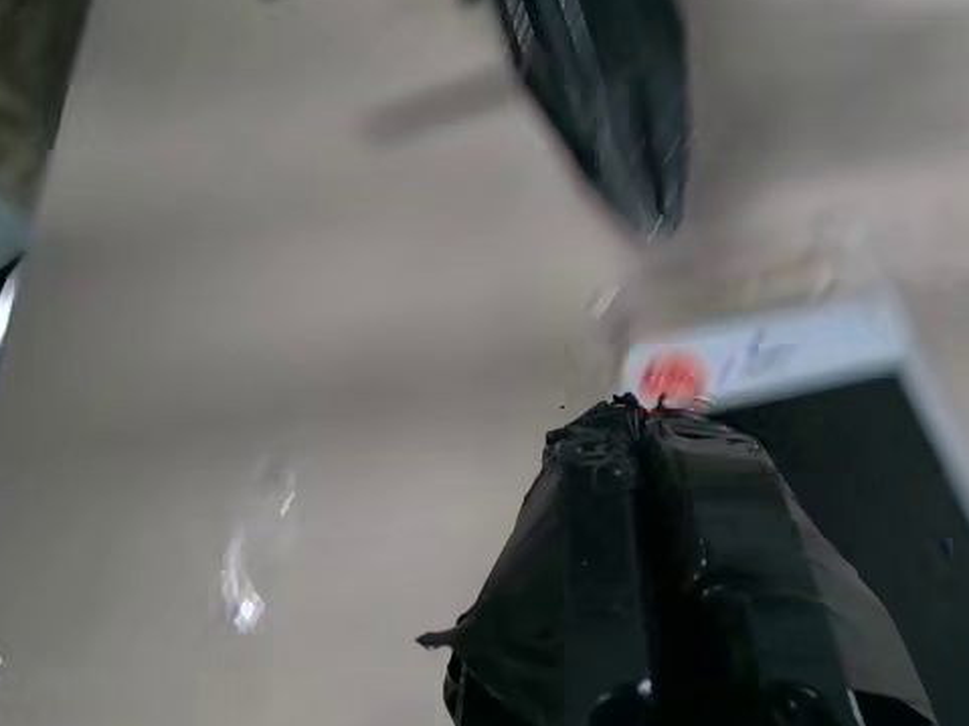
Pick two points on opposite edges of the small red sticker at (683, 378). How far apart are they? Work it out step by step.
Physical size ≈ 1.3 cm
Opposite edges: (640, 378), (707, 378)
Apparent size = 707 - 640 = 67 px
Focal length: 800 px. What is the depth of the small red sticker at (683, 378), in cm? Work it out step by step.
Depth = focal length × physical size / apparent size = 800 × 1.3 / 67 = 15.5 cm
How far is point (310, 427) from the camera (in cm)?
16.7
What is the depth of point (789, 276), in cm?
16.6
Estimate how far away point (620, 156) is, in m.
0.148
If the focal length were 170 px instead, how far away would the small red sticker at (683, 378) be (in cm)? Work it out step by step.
Depth = focal length × physical size / apparent size = 170 × 1.3 / 67 = 3.3 cm
